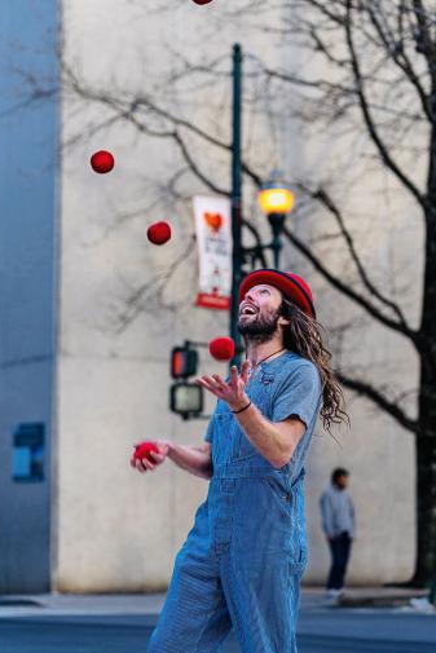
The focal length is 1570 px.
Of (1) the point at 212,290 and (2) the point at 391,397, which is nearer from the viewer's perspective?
(1) the point at 212,290

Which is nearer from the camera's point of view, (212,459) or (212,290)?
(212,459)

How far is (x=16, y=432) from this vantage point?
74.1ft

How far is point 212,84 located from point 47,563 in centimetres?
756

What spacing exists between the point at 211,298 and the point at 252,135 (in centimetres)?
492

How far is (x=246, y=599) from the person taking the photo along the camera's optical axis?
4.86 metres

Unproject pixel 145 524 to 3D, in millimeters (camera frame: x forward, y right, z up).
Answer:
(22776, -1047, -2860)

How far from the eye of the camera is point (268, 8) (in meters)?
23.7

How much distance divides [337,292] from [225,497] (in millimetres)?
19910

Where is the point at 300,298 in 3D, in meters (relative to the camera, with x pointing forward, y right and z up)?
(5.18, 0.27, 0.09)

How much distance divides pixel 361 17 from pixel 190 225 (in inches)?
184

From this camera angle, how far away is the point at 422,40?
17.8 meters

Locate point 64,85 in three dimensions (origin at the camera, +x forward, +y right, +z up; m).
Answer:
(22.14, -2.17, 3.39)

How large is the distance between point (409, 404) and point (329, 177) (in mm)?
3943

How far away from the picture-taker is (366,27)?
1020 inches

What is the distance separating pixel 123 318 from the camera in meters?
22.5

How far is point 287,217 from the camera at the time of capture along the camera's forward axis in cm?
2417

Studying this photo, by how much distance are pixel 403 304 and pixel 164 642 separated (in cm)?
2094

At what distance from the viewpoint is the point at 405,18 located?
21.5 metres

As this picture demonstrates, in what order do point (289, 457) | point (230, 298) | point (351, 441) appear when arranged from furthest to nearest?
1. point (351, 441)
2. point (230, 298)
3. point (289, 457)

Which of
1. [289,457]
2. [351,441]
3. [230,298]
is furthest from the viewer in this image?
[351,441]

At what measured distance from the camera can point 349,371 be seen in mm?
23917
